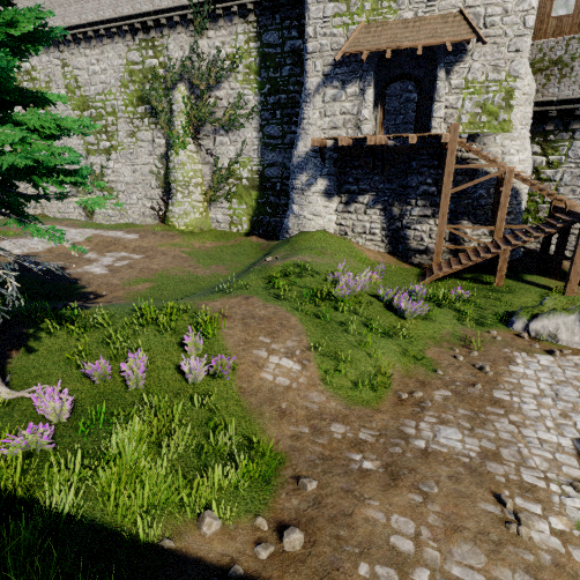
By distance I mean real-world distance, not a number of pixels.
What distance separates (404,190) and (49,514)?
63.6ft

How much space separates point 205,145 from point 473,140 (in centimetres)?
1628

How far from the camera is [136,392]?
7.80m

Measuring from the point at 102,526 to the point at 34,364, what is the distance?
19.8ft

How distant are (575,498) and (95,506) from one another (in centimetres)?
734

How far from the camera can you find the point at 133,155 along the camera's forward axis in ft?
88.3

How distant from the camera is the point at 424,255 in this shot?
1906 centimetres

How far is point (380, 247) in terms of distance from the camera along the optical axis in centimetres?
2024

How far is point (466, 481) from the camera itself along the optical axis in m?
6.32

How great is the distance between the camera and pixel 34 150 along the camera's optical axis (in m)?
5.96

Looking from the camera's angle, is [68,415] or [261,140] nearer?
[68,415]

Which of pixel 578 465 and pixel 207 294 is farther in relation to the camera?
pixel 207 294

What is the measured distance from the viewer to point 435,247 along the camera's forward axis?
699 inches

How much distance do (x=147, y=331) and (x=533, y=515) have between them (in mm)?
8890

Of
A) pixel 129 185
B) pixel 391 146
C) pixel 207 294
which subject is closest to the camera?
pixel 207 294

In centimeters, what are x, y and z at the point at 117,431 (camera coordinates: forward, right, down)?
(593, -285, 233)

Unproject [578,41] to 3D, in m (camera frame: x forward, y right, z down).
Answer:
(16.93, 12.57, -10.91)

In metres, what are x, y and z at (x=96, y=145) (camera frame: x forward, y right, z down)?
(27.63, -14.94, -11.15)

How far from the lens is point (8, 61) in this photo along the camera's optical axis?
202 inches

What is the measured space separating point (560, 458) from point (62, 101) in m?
12.5

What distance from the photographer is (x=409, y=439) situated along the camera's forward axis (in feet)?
23.9

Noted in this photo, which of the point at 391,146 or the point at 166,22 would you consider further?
the point at 166,22

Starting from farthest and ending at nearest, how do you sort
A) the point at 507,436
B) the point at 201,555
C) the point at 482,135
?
the point at 482,135, the point at 507,436, the point at 201,555
